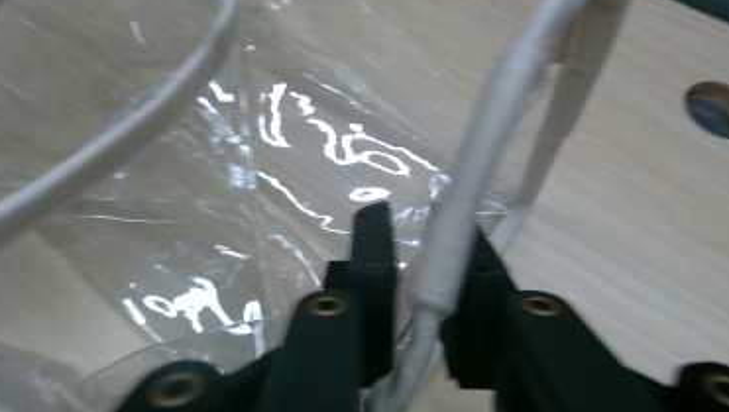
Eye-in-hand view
[request] what is distance of point (18, 307) to the camera
Roughly is fine. Don't use digits.
[reply] twenty-five centimetres
[request] Depth of point (85, 220) from the viewer? Roughly is fine. Don't use digits.
[reply] twenty-seven centimetres
[request] Please tell me the depth of point (519, 332) as seen from the camera. Roughly is fine. Don't use digits.
[reply] seven centimetres
[request] Can you tell how far point (627, 309) is from the camera? Roughly is fine. Don't use digits.
[reply] twenty-three centimetres
